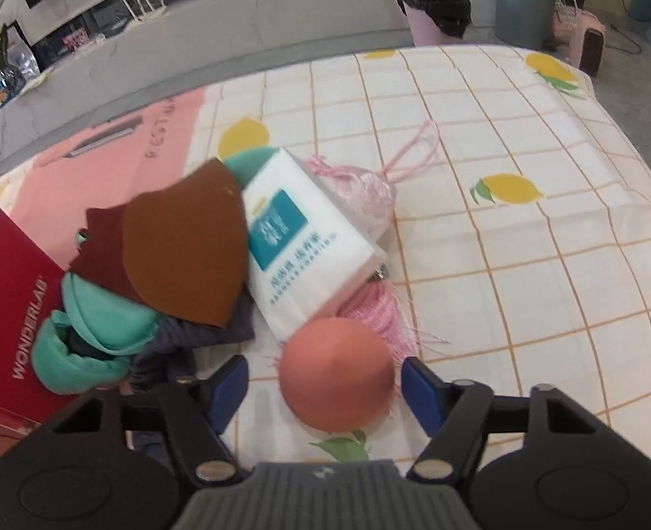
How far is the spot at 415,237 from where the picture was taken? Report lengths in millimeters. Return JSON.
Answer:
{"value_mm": 220}
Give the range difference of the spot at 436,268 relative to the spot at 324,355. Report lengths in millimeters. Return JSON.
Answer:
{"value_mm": 69}
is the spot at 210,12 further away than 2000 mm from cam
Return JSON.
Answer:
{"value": false}
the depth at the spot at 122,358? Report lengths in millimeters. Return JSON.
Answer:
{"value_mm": 192}
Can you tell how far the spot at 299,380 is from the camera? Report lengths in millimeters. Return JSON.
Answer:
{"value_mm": 138}
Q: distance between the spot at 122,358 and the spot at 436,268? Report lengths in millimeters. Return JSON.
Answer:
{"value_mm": 192}
